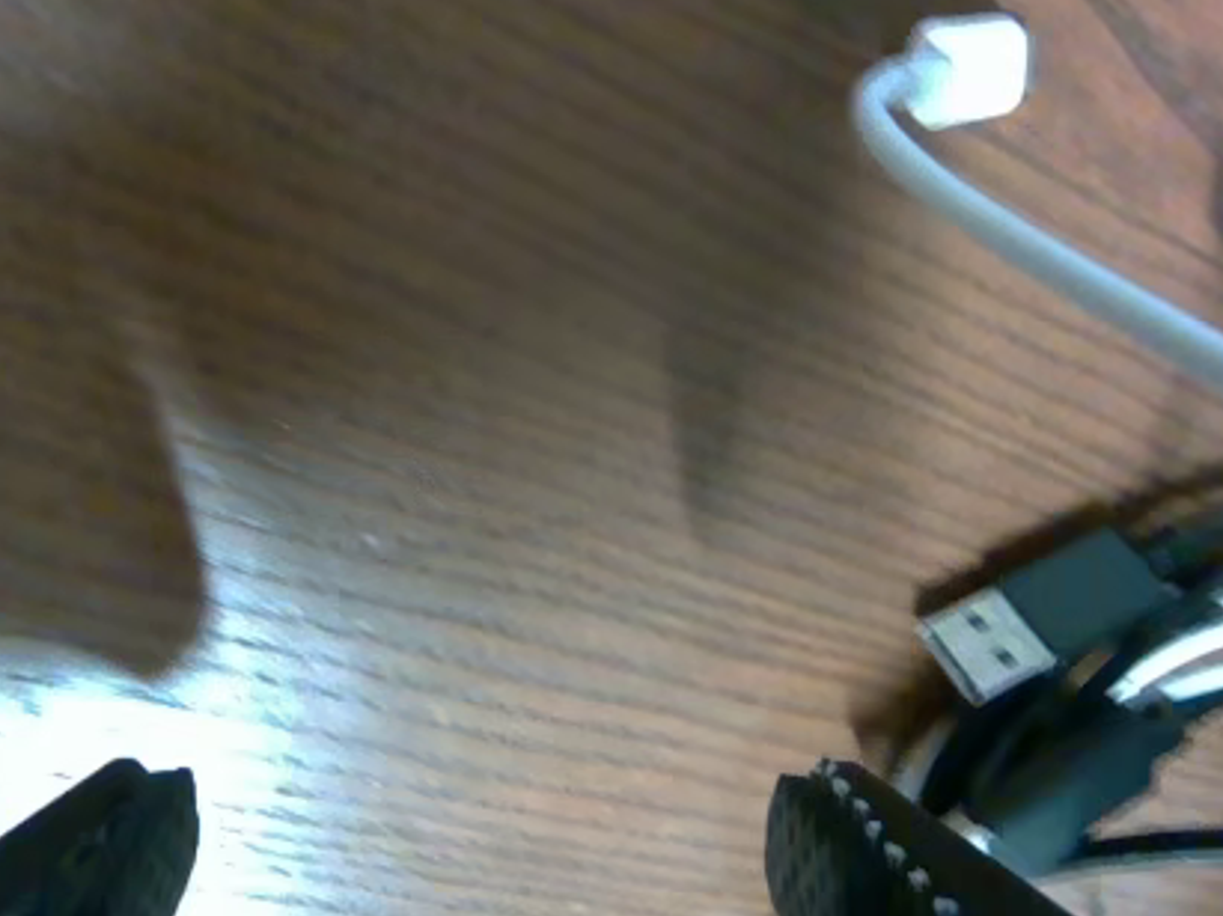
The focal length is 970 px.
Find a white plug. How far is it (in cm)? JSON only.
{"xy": [968, 49], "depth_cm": 10.9}
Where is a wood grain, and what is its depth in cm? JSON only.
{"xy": [275, 367], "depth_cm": 10.2}
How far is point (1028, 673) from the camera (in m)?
0.136
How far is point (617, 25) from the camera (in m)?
0.101
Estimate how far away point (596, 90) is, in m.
0.102
